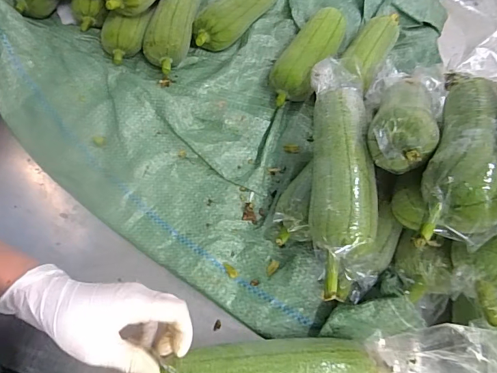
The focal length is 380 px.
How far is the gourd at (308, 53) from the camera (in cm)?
57.1
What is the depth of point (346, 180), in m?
0.38
